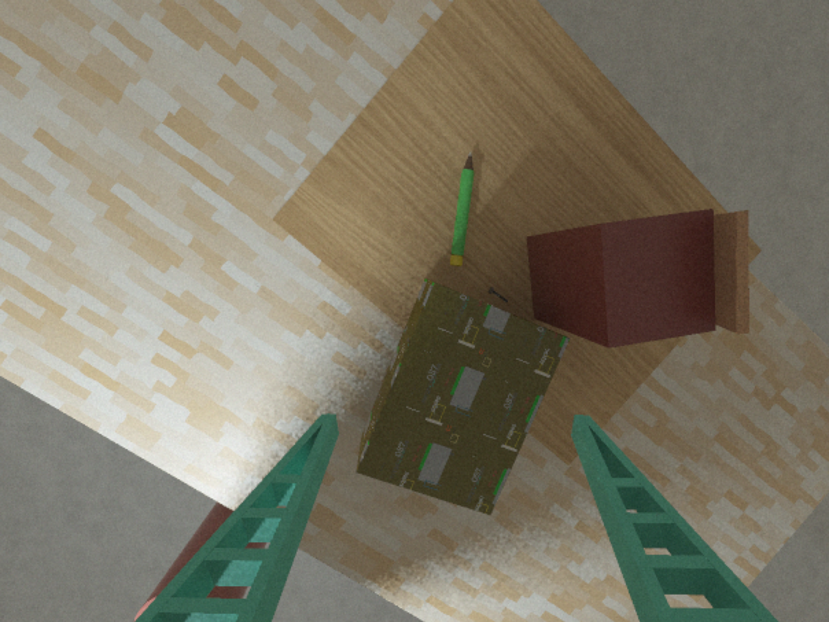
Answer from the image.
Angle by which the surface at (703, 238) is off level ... 0 deg
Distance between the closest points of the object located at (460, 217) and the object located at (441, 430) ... 0.8 in
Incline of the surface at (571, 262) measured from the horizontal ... 90 deg
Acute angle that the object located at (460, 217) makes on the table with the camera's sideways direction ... 83 deg
